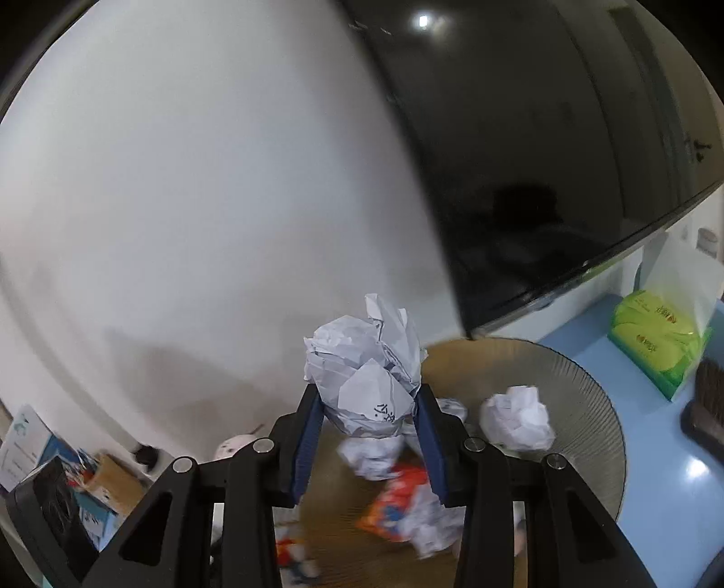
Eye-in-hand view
camera to the surface at (416,401) distance pls
(A) 6.7 inches
(B) 17.6 inches
(C) 4.2 inches
(D) 10.9 inches
C
Check: the surface at (284,494) nearer than 4.8 inches to camera?
(A) No
(B) Yes
B
Which is at a greater distance from the camera, the surface at (222,324) or the surface at (297,494)?
(A) the surface at (222,324)
(B) the surface at (297,494)
A
I'd like the distance from the camera to the surface at (535,413).
(A) 3.7 inches
(B) 7.2 inches
B
does the surface at (149,439) sit closer to the lens than the surface at (191,482) does
(A) No
(B) Yes
A
The surface at (297,494) is how far from the surface at (222,324)?
(A) 9.1 inches
(B) 14.3 inches
(C) 5.8 inches
A
dist the surface at (284,494) to the surface at (149,439)?
(A) 18.1 inches
(B) 30.9 inches
A
Distance from the surface at (535,413) to the surface at (191,482)?
(A) 24.1 inches
(B) 9.0 inches
(C) 5.5 inches
(D) 14.7 inches
B
